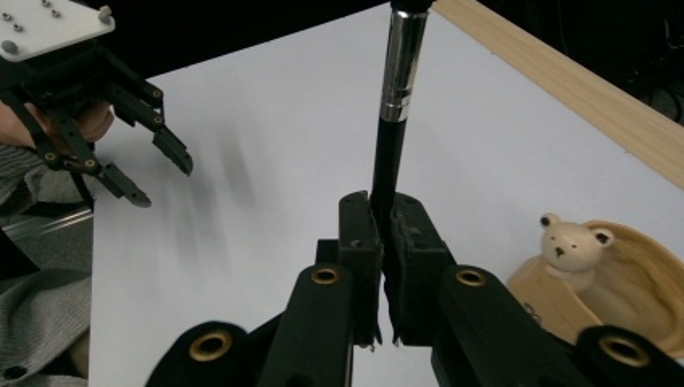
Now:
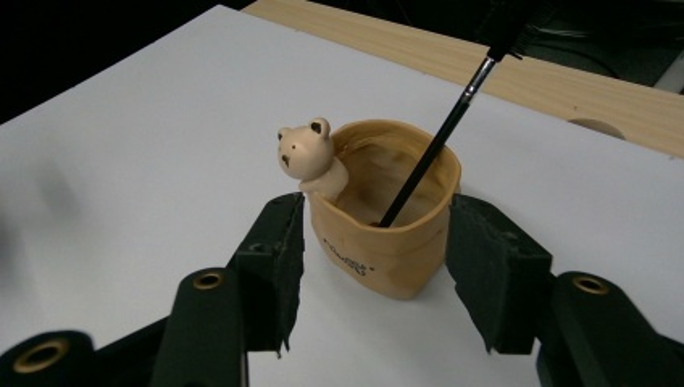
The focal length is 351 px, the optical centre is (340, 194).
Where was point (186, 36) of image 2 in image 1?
[377, 21]
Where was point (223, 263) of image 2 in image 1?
hidden
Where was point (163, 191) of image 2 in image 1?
[352, 182]
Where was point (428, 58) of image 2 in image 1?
[626, 130]
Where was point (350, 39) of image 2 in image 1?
[542, 78]
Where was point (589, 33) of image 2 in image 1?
out of view
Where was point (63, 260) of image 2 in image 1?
[262, 214]
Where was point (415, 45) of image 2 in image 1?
[614, 109]
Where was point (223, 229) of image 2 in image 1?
hidden
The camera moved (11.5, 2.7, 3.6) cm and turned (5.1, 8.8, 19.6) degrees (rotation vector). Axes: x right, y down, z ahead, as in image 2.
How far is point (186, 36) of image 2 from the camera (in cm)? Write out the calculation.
In image 1: (377, 21)
Lens distortion: small
Corrected for the turn = (377, 21) rotated by (-5.1, -8.8, -19.6) degrees = (270, 63)
Shift in x = 270 - 186 = 84 px
Pixels from centre = 270 - 340 = -70 px
Depth = (focal length · move right - pixels from centre · move ahead) / shift = (351 · 11.5 - (-70) · 3.6) / 84 = (4036.5 - (-252)) / 84 = 4288.5 / 84 = 51.1 cm
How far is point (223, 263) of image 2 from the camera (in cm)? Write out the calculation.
In image 1: hidden, so can't triangulate
Estimated depth ≈ 24.4 cm
